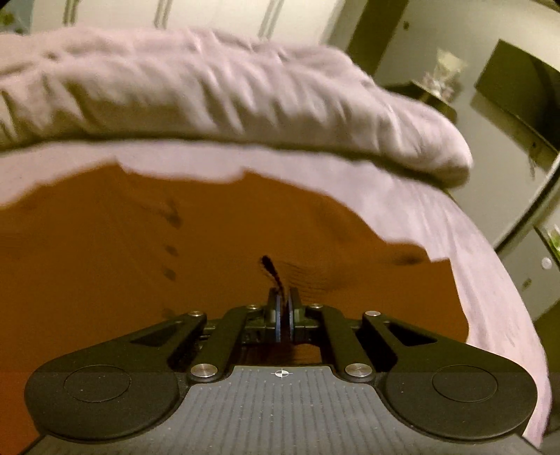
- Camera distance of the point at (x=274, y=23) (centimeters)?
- 149.9 cm.
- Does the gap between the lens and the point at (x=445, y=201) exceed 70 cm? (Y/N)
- N.
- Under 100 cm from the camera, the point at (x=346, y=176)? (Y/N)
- Y.
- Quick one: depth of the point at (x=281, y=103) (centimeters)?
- 39.2 cm.
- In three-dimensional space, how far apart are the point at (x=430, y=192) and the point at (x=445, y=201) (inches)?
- 2.1 in.
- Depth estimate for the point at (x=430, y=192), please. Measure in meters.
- 0.524 m.
